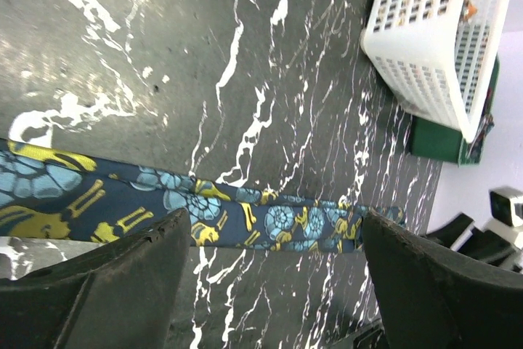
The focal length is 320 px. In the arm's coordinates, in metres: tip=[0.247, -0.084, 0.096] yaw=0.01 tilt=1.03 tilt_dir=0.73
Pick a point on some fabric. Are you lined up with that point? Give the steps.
Fabric: pixel (56, 194)
Going straight down, the gripper lands at: (178, 184)
Error right in the image ≈ -0.068 m
Error up in the image ≈ 0.013 m, after correcting for the viewing angle (in raw pixels, the point is below the landing spot)
Image right, in the arm's axes = (cos(yaw), sin(yaw)) = (cos(0.01), sin(0.01)) = (1.000, 0.010)
Image up, in the arm's axes = (-sin(yaw), cos(yaw)) = (-0.010, 1.000)
Move = error right * image right + error up * image up = -0.068 * (1.000, 0.010) + 0.013 * (-0.010, 1.000) = (-0.068, 0.012) m
Goal = tip + move = (0.247, -0.084) + (-0.068, 0.012) = (0.179, -0.072) m
Length of the move = sqrt((-0.068)^2 + 0.012^2) = 0.069 m
Lined up (within 0.02 m)? 0.069 >= 0.02, so no
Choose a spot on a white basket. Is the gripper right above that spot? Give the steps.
White basket: pixel (432, 62)
Going straight down, the gripper lands at: (178, 184)
Error right in the image ≈ 0.223 m
Error up in the image ≈ 0.082 m
Image right, in the arm's axes = (cos(yaw), sin(yaw)) = (cos(0.01), sin(0.01)) = (1.000, 0.010)
Image up, in the arm's axes = (-sin(yaw), cos(yaw)) = (-0.010, 1.000)
Move = error right * image right + error up * image up = 0.223 * (1.000, 0.010) + 0.082 * (-0.010, 1.000) = (0.222, 0.084) m
Goal = tip + move = (0.247, -0.084) + (0.222, 0.084) = (0.469, 0.000) m
Length of the move = sqrt(0.222^2 + 0.084^2) = 0.237 m
Lined up (within 0.02 m)? 0.237 >= 0.02, so no
